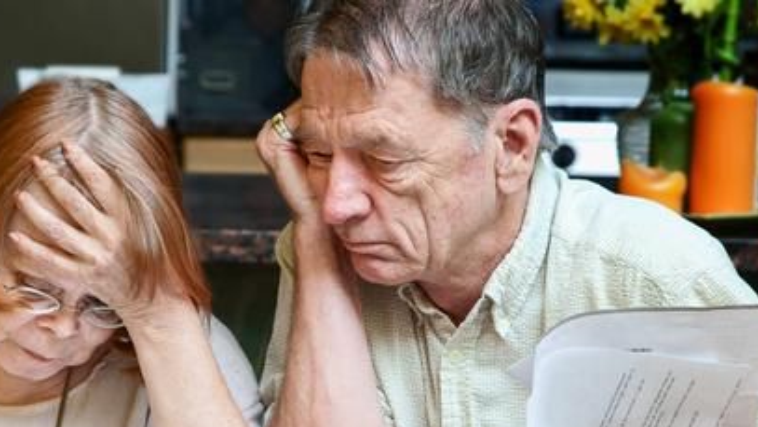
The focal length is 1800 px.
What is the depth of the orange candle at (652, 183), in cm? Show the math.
Endpoints: (618, 179), (685, 194)
Real span ≈ 9.9 cm
Apparent span = √((685 - 618)² + (194 - 179)²) = 69 px
Distance = focal length · real span / apparent span = 1800 · 9.9 / 69 = 258.3 cm
